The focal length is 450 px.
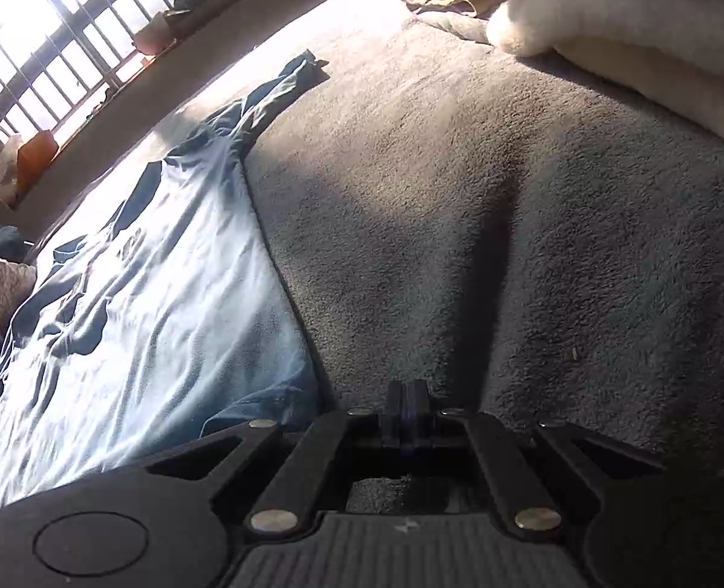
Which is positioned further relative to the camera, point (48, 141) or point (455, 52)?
point (48, 141)

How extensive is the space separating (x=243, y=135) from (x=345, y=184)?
22.1 cm

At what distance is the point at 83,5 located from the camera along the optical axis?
1.689 meters

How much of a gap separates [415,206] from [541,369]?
0.123 metres

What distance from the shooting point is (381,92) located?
36.7 centimetres

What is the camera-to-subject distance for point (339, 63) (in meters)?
0.492

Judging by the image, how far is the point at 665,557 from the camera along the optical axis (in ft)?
0.141

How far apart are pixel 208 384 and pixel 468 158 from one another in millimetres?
193

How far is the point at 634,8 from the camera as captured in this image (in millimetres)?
134

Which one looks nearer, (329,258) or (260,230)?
(329,258)

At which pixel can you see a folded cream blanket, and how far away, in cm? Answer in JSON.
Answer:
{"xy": [712, 49], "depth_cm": 11.3}

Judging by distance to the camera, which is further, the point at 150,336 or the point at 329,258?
the point at 150,336

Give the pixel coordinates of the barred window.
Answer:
[77, 20]

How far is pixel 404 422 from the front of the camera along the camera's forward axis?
10.1 cm

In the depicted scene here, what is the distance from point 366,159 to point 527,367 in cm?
20.0

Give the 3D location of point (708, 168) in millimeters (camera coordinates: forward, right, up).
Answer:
(153, 154, 57)

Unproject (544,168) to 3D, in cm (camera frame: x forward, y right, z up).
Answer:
(20.9, 9.1, 6.4)

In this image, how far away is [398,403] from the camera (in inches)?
4.38

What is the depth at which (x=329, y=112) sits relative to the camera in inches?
15.70
